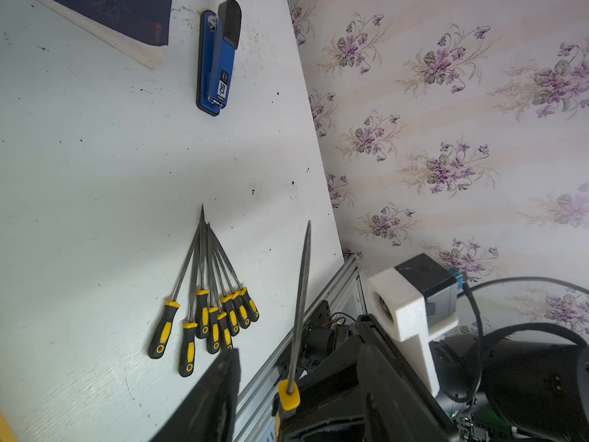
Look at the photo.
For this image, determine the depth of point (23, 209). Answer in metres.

0.230 metres

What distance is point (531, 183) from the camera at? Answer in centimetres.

51.7 centimetres

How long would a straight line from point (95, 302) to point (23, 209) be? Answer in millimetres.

104 millimetres

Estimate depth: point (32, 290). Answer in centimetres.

23.2 centimetres

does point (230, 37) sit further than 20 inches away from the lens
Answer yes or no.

no

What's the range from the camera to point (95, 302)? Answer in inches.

10.6 inches

